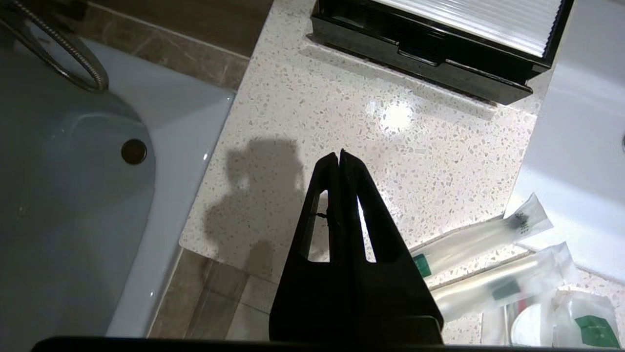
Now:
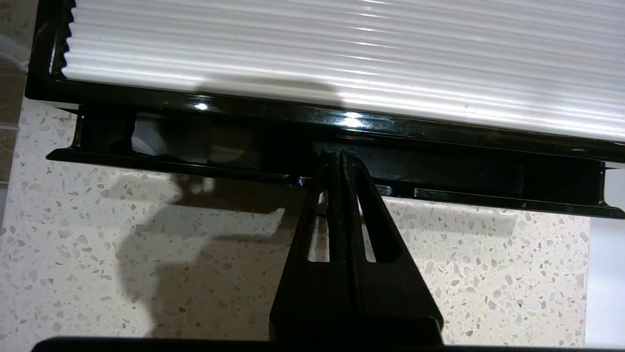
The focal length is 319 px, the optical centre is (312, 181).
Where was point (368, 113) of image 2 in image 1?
[435, 23]
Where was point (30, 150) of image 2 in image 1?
[272, 24]
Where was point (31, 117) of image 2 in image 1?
[276, 10]
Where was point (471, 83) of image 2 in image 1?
[478, 21]
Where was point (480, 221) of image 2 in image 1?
[475, 109]
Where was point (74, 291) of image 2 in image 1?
[275, 91]
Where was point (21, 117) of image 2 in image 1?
[272, 9]
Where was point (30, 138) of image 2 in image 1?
[273, 19]
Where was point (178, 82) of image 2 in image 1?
out of view
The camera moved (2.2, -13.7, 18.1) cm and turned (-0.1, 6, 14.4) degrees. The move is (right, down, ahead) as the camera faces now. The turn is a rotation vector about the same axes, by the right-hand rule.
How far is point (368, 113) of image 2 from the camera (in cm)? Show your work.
Same point in image 1: (435, 23)
Lens distortion: small
With the camera's turn undone = (435, 23) rotated by (0.1, -6, -14.4) degrees = (357, 6)
Shift in y = 6 − 113 = -107 px
Pixels from centre = 6 − 181 = -175 px
Depth = (focal length × move down − pixels from centre × move ahead) ÷ shift = (319 × (-13.7) − (-175) × 18.1) ÷ (-107) = (-4370.3 − (-3167.5)) ÷ (-107) = -1202.8 ÷ (-107) = 11.2 cm
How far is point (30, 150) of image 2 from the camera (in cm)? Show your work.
Same point in image 1: (272, 24)
Lens distortion: small
With the camera's turn undone = (272, 24) rotated by (0.1, -6, -14.4) degrees = (199, 39)
Shift in x = 199 − 30 = 169 px
Pixels from centre = 199 − 312 = -113 px
Depth = (focal length × move right − pixels from centre × move ahead) ÷ shift = (319 × 2.2 − (-113) × 18.1) ÷ 169 = (701.8 − (-2045.3)) ÷ 169 = 2747.1 ÷ 169 = 16.3 cm
